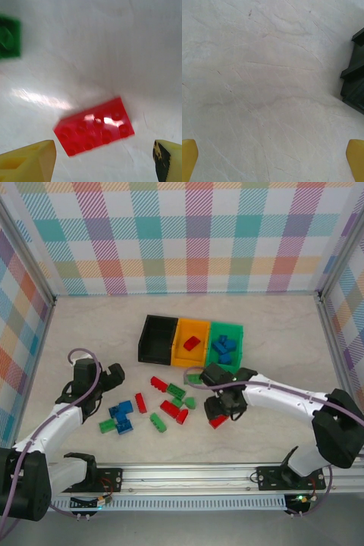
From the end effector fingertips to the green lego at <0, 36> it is 104 mm.
